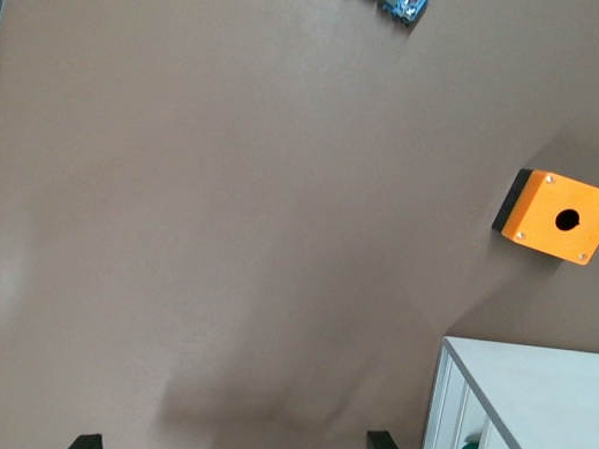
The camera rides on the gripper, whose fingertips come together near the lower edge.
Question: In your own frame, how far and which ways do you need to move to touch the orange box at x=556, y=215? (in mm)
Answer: right 298 millimeters; up 89 millimeters; forward 275 millimeters

